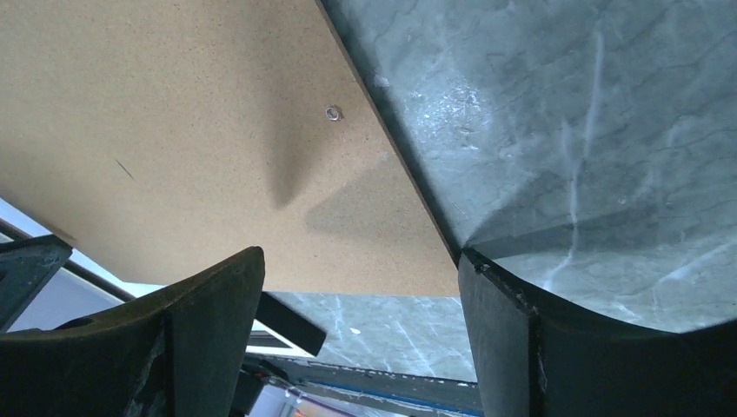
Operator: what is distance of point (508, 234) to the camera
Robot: I'd say 13.1 cm.
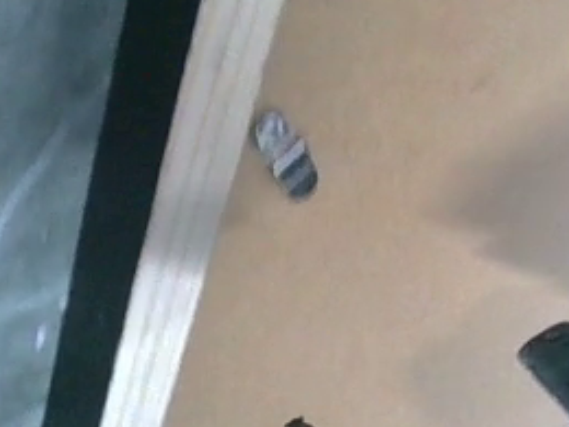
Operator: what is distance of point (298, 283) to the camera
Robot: I'd say 20.4 cm.
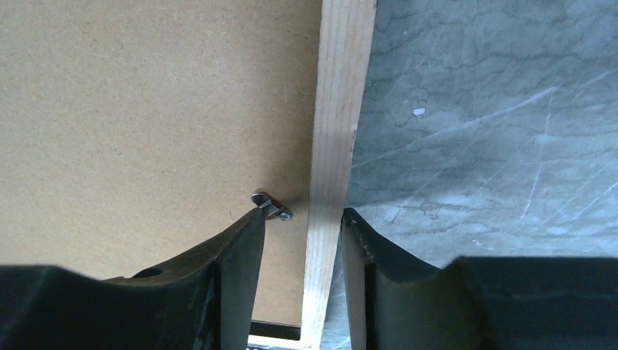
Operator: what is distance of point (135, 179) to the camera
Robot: I'd say 14.6 cm.
